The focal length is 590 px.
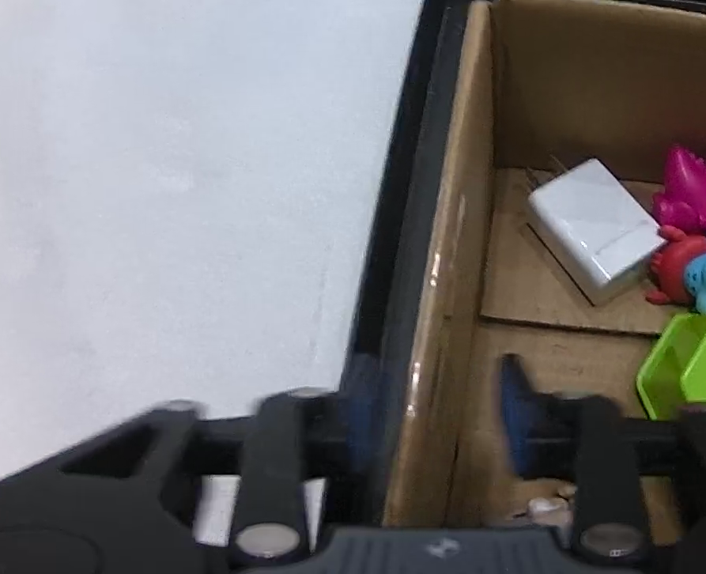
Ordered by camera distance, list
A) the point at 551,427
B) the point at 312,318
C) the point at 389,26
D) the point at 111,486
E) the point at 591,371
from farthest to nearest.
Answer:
the point at 389,26
the point at 312,318
the point at 591,371
the point at 551,427
the point at 111,486

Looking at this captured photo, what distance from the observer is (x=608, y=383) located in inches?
7.79

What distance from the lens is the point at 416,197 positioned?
0.824 feet

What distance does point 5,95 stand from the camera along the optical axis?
14.92 inches

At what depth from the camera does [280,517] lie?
6.9 cm

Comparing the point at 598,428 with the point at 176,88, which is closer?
the point at 598,428

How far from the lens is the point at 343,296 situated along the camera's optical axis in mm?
248

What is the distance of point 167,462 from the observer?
0.267 ft

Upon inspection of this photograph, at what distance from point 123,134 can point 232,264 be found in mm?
125

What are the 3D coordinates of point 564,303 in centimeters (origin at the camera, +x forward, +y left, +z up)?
(20.8, -7.7, -0.7)

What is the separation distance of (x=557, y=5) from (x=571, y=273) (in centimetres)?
9.7

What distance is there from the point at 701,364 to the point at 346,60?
0.236 m

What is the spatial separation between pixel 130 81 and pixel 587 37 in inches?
11.24

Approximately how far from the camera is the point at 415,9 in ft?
1.001

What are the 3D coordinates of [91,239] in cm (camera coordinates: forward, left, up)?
(29.7, 14.3, 2.2)

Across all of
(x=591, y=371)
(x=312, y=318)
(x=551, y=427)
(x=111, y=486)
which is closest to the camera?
(x=111, y=486)

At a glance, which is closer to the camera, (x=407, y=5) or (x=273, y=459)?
(x=273, y=459)

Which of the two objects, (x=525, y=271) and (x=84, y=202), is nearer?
(x=525, y=271)

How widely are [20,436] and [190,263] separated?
0.431ft

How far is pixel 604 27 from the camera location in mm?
155

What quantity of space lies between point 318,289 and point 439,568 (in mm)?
197

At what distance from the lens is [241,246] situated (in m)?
0.270

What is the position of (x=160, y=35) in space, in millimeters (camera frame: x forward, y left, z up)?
(352, 133, 162)
